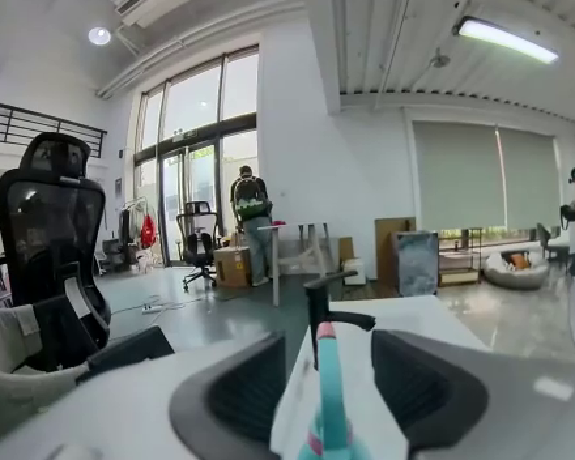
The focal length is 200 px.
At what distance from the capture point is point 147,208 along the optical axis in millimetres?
3836

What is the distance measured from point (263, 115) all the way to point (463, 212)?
3636 mm

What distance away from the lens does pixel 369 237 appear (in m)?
2.747

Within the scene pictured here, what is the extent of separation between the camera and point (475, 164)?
2268 millimetres

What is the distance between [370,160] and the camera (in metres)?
2.667

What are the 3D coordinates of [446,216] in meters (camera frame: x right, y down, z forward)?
(2.452, -0.235, 2.465)

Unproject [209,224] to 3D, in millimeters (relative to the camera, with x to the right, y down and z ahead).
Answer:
(-1095, -84, 2766)

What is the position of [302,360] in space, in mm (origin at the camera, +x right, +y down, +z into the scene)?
(22, 264, 357)

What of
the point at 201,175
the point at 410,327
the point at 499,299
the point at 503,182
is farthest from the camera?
the point at 201,175

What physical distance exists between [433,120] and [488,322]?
2.981 metres

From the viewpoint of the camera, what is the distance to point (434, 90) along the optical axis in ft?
7.047

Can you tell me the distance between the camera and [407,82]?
6.961 feet

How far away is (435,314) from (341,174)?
2613mm

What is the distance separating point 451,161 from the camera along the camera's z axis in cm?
237.9

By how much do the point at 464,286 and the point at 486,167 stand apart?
209.9 cm

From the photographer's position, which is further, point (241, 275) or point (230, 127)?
point (230, 127)

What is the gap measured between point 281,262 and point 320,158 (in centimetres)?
182.0

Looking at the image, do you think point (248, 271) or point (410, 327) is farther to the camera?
point (248, 271)

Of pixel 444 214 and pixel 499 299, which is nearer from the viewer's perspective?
pixel 499 299

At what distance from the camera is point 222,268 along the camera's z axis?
8.444ft

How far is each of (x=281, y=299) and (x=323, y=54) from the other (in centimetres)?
253.0

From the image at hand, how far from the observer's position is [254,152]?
347.1cm

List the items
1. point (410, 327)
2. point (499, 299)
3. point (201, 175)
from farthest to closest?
point (201, 175)
point (499, 299)
point (410, 327)
